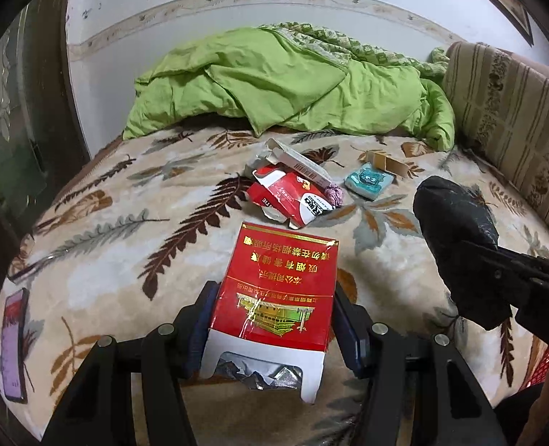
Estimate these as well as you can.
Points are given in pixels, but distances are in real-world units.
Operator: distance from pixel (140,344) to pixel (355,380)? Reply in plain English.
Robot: About 136 mm.
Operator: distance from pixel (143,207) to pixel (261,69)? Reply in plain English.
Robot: About 431 mm.
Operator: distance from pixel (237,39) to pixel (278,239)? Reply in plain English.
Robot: About 648 mm.
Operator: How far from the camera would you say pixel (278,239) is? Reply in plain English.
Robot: Somewhere near 119 mm.
